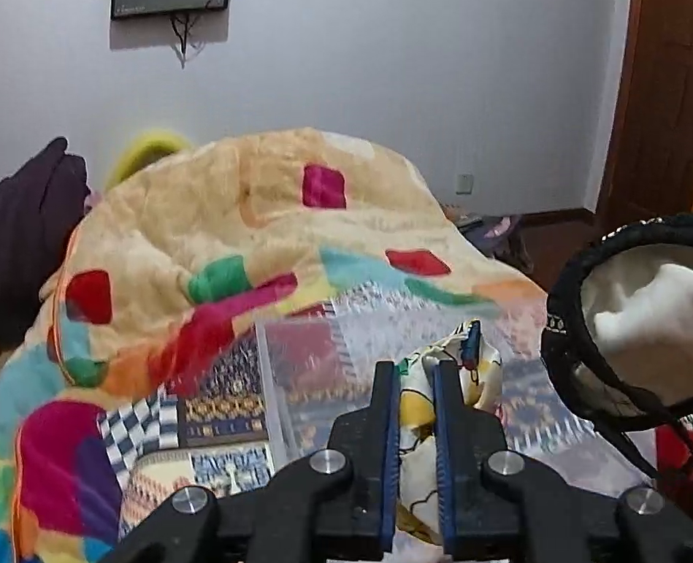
the spot at 385,487 distance from lens ... 7.8 cm
sensor-to-spot at 664,125 distance ... 161.9 cm
the wooden door depth ... 140.1 cm
